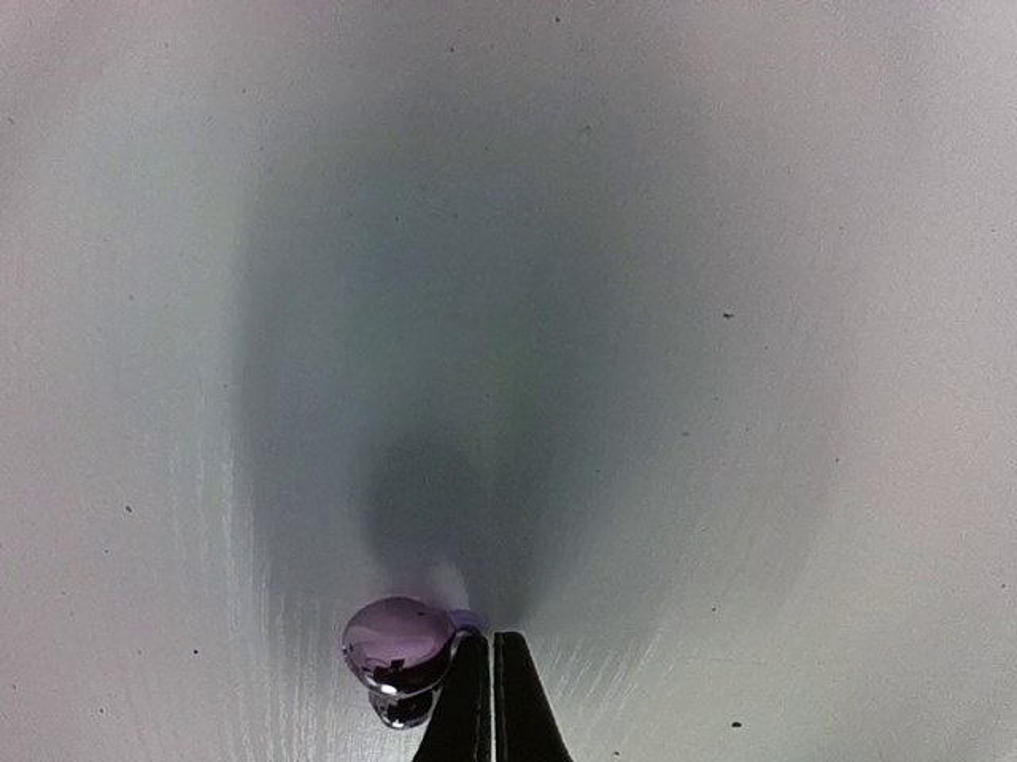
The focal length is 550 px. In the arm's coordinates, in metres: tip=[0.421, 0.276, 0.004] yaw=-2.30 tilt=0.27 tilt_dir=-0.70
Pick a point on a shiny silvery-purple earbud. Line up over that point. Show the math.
Shiny silvery-purple earbud: pixel (401, 642)
Going straight down, the gripper lands at: (494, 644)
Error right in the image ≈ -0.016 m
Error up in the image ≈ 0.009 m
Image right, in the arm's axes = (cos(yaw), sin(yaw)) = (cos(-2.30), sin(-2.30)) = (-0.666, -0.746)
Image up, in the arm's axes = (-sin(yaw), cos(yaw)) = (0.746, -0.666)
Move = error right * image right + error up * image up = -0.016 * (-0.666, -0.746) + 0.009 * (0.746, -0.666) = (0.017, 0.006) m
New position = tip + move = (0.421, 0.276) + (0.017, 0.006) = (0.438, 0.282) m
Length of the move = sqrt(0.017^2 + 0.006^2) = 0.018 m
Already lined up (within 0.02 m)? 0.018 < 0.02, so yes
